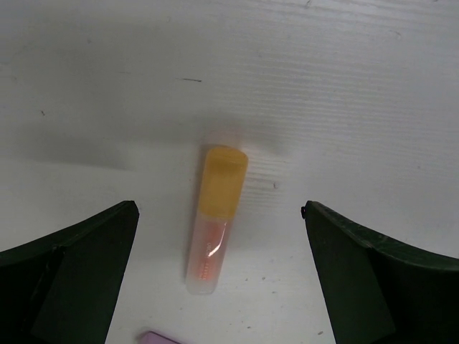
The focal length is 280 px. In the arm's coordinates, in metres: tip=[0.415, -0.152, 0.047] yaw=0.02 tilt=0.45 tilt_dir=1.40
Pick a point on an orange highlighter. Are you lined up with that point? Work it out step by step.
Orange highlighter: at (225, 166)
Going straight down, the gripper lands at: (219, 195)
Offset right in the picture ≈ 0.004 m
Offset up in the picture ≈ 0.018 m
Picture right, in the arm's axes = (cos(yaw), sin(yaw)) = (cos(0.02), sin(0.02)) = (1.000, 0.020)
Picture up, in the arm's axes = (-sin(yaw), cos(yaw)) = (-0.020, 1.000)
Move = offset right × picture right + offset up × picture up = 0.004 × (1.000, 0.020) + 0.018 × (-0.020, 1.000) = (0.004, 0.018) m
Target = tip + move = (0.415, -0.152) + (0.004, 0.018) = (0.419, -0.134) m
Length of the move = √(0.004² + 0.018²) = 0.018 m
Lined up (within 0.02 m)? 0.018 < 0.02, so yes
